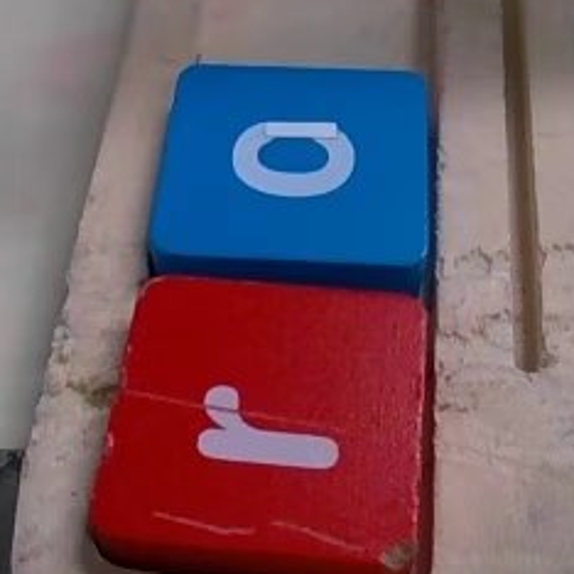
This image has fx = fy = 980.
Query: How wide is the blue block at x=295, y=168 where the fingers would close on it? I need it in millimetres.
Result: I'd estimate 32mm.
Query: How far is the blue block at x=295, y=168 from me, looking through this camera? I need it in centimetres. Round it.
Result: 11cm, roughly.
